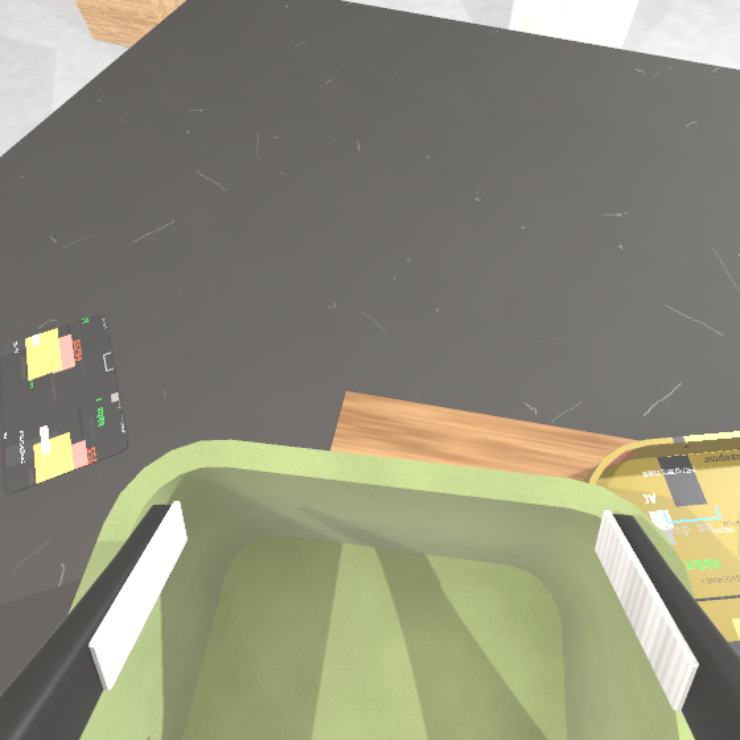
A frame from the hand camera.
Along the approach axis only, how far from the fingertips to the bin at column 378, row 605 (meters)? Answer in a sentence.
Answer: Along where the gripper points, the separation between its tips and the bin at column 378, row 605 is 0.042 m.
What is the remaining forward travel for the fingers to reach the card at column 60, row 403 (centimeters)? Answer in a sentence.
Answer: In the gripper's forward direction, the gap from the tips to the card at column 60, row 403 measures 11.6 cm.
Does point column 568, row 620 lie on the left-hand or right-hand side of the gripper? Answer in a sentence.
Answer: In the photo, point column 568, row 620 is found to the right of the gripper.
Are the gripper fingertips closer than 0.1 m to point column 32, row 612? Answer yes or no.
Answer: No.
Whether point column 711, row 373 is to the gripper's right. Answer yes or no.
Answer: Yes.
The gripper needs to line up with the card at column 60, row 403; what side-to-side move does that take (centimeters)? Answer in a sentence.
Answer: Taken left-right from the claw, the card at column 60, row 403 is located 16.1 cm left.
